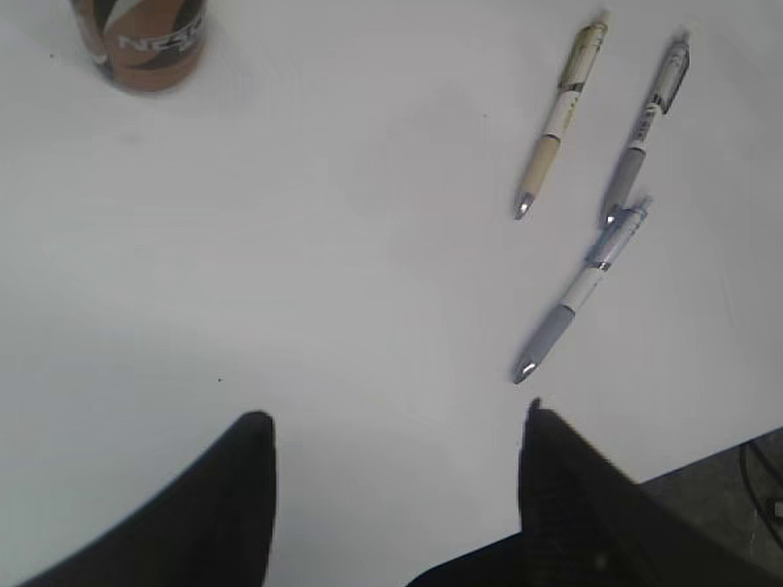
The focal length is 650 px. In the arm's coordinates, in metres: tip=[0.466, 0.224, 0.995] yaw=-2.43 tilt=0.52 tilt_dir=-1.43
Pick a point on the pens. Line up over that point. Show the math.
Pens: pixel (582, 290)
Where the gripper would land: (259, 371)
Error right in the image ~ 0.196 m
Error up in the image ~ 0.049 m
Image right, in the arm's axes = (cos(yaw), sin(yaw)) = (cos(-2.43), sin(-2.43)) = (-0.757, -0.653)
Image up, in the arm's axes = (-sin(yaw), cos(yaw)) = (0.653, -0.757)
Move = error right * image right + error up * image up = 0.196 * (-0.757, -0.653) + 0.049 * (0.653, -0.757) = (-0.116, -0.165) m
Target = tip + move = (0.466, 0.224) + (-0.116, -0.165) = (0.350, 0.059) m
Length of the move = sqrt((-0.116)**2 + (-0.165)**2) = 0.202 m
Lined up before moving (within 0.02 m)? 0.202 >= 0.02, so no
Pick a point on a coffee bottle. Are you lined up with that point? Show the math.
Coffee bottle: pixel (142, 40)
Where the gripper would land: (259, 371)
Error right in the image ~ -0.059 m
Error up in the image ~ 0.143 m
Image right, in the arm's axes = (cos(yaw), sin(yaw)) = (cos(-2.43), sin(-2.43)) = (-0.757, -0.653)
Image up, in the arm's axes = (-sin(yaw), cos(yaw)) = (0.653, -0.757)
Move = error right * image right + error up * image up = -0.059 * (-0.757, -0.653) + 0.143 * (0.653, -0.757) = (0.138, -0.070) m
Target = tip + move = (0.466, 0.224) + (0.138, -0.070) = (0.604, 0.154) m
Length of the move = sqrt(0.138**2 + (-0.070)**2) = 0.155 m
Lined up (within 0.02 m)? 0.155 >= 0.02, so no
